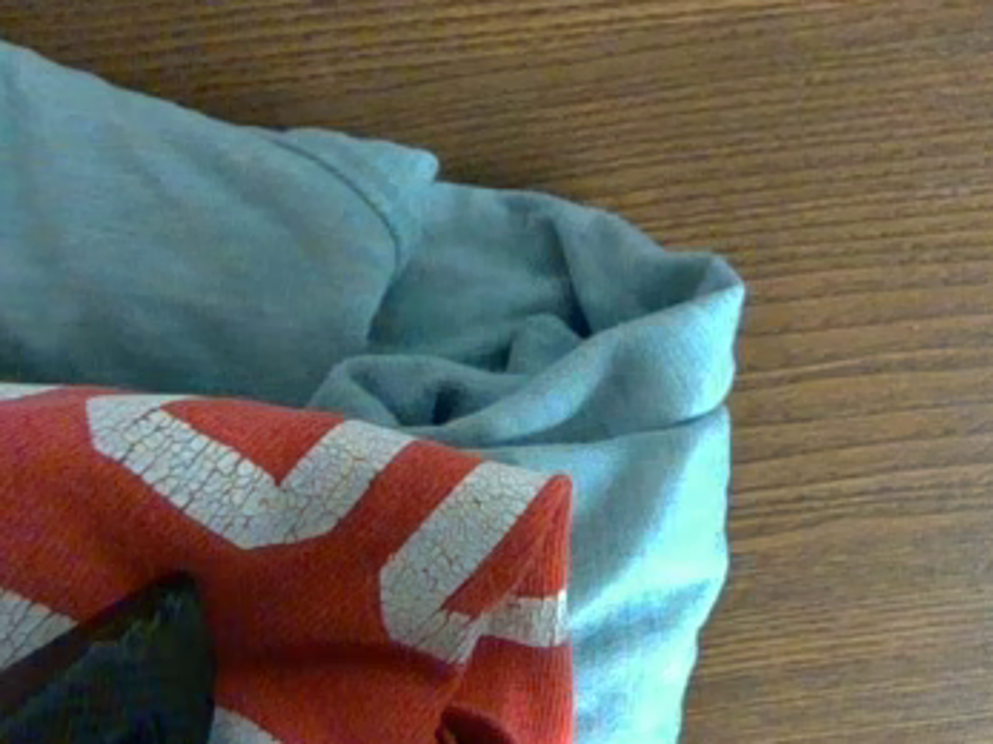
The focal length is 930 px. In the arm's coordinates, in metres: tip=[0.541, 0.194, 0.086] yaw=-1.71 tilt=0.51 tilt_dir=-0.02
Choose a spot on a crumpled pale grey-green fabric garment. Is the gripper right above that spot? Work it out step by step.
Crumpled pale grey-green fabric garment: pixel (47, 238)
Where the gripper would land: (629, 551)
Error right in the picture ≈ -0.088 m
Error up in the picture ≈ 0.043 m
Picture right, in the arm's axes = (cos(yaw), sin(yaw)) = (cos(-1.71), sin(-1.71)) = (-0.139, -0.990)
Picture up, in the arm's axes = (-sin(yaw), cos(yaw)) = (0.990, -0.139)
Move = error right · picture right + error up · picture up = -0.088 · (-0.139, -0.990) + 0.043 · (0.990, -0.139) = (0.055, 0.081) m
Target = tip + move = (0.541, 0.194) + (0.055, 0.081) = (0.596, 0.275) m
Length of the move = √(0.055² + 0.081²) = 0.098 m
Lined up (within 0.02 m)? 0.098 ≥ 0.02, so no
